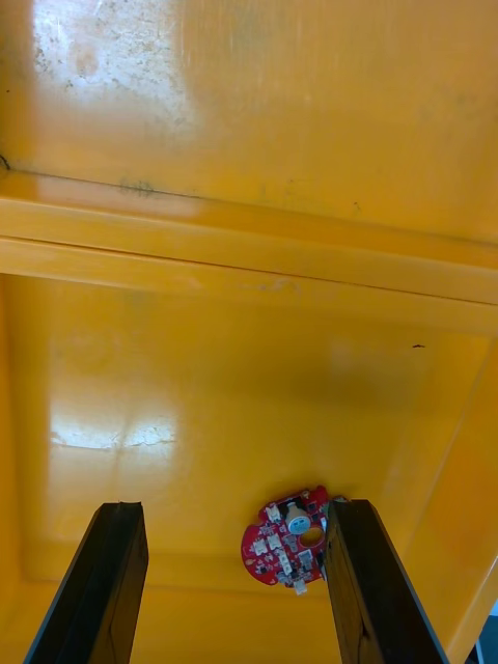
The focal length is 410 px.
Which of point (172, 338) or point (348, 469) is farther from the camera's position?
point (348, 469)

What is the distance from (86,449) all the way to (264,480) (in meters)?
0.125

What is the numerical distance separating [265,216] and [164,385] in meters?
0.123

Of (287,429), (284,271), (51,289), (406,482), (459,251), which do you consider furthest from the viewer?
(406,482)

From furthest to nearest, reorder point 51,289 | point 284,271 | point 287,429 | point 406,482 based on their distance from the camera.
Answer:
point 406,482 > point 287,429 > point 51,289 > point 284,271

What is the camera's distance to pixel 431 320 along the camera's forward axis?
18.0cm

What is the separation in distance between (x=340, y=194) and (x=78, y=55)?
0.148 metres

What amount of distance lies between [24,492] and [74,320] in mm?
143

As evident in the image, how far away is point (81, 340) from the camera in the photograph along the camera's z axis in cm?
24.8

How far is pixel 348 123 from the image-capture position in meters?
0.209

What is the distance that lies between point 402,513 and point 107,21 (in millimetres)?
361

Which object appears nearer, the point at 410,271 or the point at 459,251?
the point at 410,271

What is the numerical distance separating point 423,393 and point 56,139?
0.266 meters

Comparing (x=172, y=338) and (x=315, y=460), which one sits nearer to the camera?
(x=172, y=338)

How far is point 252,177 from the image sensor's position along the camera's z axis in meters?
0.217

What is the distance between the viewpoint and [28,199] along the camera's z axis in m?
0.156

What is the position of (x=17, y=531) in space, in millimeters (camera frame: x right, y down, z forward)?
(-164, 155, 299)

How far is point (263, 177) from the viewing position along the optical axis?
0.217 metres

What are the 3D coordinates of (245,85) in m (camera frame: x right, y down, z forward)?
(0.003, -0.118, 0.201)

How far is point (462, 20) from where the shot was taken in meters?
0.193

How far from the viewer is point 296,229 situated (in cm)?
19.1

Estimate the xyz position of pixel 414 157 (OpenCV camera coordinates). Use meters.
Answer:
(0.094, -0.088, 0.216)

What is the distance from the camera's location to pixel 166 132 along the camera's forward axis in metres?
0.208
